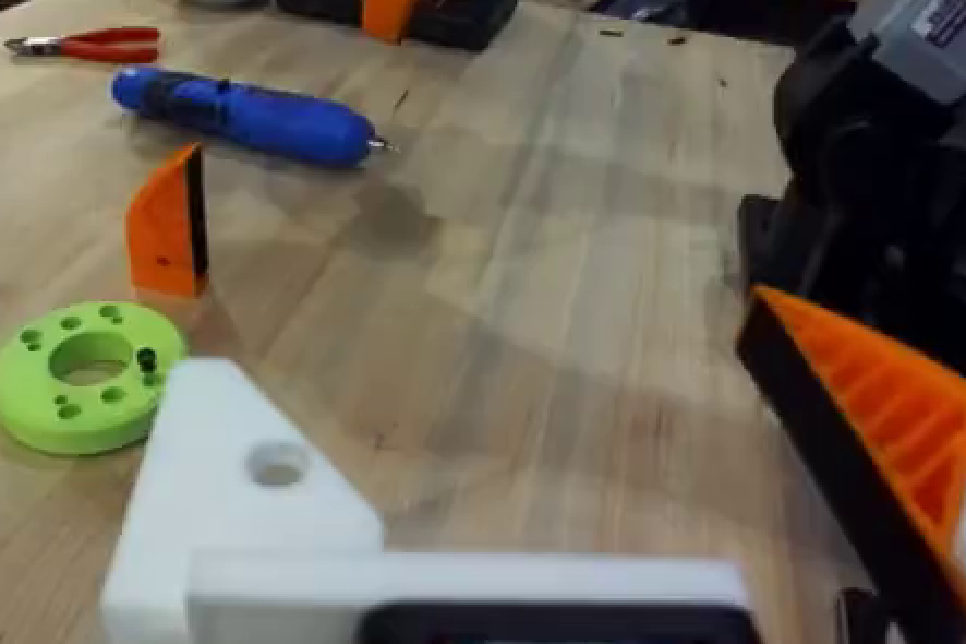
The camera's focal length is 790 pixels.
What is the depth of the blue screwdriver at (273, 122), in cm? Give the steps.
True size ~ 21.5 cm
Edges: (110, 88), (381, 145)
Size in pixels = sqrt((381 - 110)**2 + (145 - 88)**2) = 277 px
Distance = focal length * true size / size in pixels = 790 * 21.5 / 277 = 61.3 cm
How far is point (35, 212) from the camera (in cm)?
50.7
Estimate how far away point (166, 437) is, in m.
0.13
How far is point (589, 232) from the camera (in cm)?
53.4
